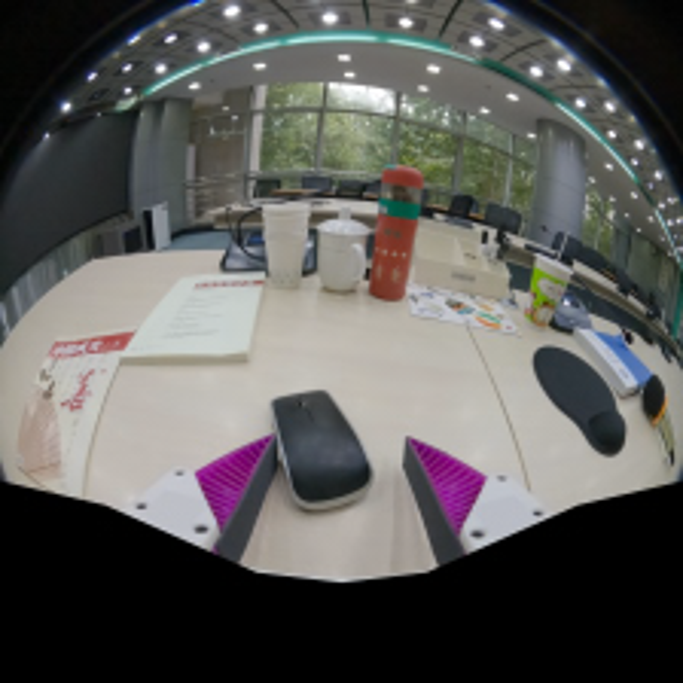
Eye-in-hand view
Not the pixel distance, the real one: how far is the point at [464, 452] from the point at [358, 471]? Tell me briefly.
It's about 10.9 centimetres.
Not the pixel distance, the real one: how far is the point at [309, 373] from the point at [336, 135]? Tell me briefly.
It's about 527.4 centimetres.
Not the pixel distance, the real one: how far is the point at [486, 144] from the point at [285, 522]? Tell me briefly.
It's about 620.1 centimetres.
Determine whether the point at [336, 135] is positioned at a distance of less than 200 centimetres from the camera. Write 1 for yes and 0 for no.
0
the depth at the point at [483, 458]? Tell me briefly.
Approximately 19.7 centimetres.
